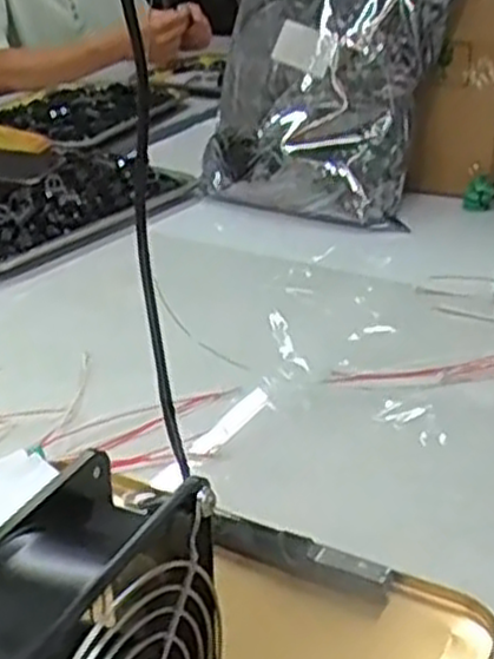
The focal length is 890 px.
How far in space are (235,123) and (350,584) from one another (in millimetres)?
695

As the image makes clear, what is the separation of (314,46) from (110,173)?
0.876ft

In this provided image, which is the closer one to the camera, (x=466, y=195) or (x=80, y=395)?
(x=80, y=395)

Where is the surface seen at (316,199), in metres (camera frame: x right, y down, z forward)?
(0.073, -0.136, 0.943)

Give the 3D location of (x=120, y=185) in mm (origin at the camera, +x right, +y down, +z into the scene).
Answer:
(-137, -156, 972)

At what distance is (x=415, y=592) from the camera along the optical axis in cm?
37.4

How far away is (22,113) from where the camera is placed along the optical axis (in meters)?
1.307

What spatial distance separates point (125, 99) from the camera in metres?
1.365

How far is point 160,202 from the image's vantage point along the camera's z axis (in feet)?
3.415

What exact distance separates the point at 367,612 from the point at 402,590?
19 millimetres

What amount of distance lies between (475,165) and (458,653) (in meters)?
0.735

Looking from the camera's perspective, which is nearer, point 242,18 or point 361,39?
point 361,39

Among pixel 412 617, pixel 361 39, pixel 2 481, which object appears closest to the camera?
pixel 412 617

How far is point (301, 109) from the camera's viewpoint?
941 mm

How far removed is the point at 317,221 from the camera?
94.3 cm

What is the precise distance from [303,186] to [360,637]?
0.648m

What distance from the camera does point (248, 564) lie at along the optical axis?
1.278ft

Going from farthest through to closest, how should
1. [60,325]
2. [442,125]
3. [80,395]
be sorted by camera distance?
[442,125]
[60,325]
[80,395]

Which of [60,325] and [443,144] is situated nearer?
[60,325]

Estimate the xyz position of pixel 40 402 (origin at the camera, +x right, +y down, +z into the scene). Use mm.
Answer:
(-146, 52, 627)

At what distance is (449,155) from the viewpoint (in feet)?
3.304

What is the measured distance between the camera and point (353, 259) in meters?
0.926

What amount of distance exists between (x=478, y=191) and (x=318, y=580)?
67.0cm
